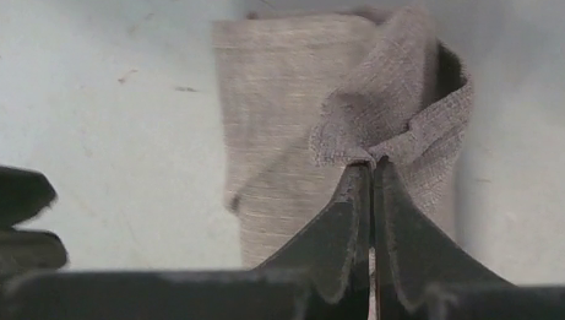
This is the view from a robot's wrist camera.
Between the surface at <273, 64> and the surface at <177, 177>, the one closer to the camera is the surface at <273, 64>.
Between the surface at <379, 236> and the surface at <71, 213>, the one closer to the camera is the surface at <379, 236>.
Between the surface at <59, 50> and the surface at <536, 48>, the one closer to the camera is the surface at <536, 48>.
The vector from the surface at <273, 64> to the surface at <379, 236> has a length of 108 mm.
